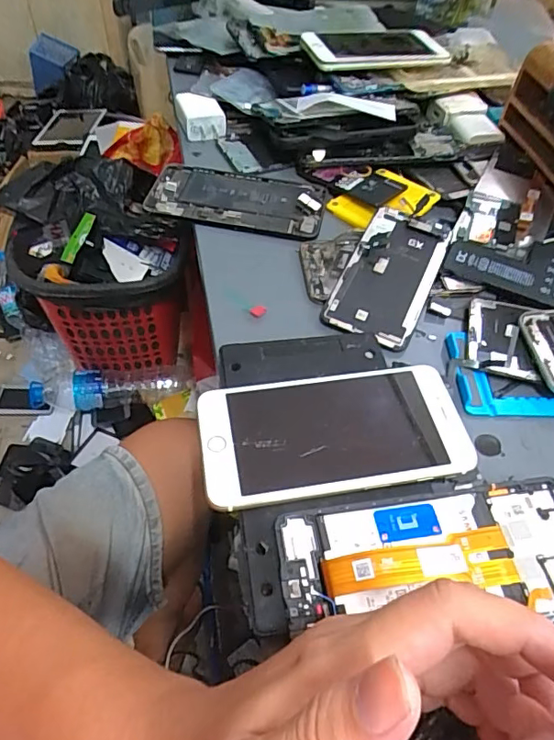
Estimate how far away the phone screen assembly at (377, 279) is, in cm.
39.8
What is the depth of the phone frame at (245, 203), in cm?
46.2
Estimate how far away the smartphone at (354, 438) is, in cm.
30.2
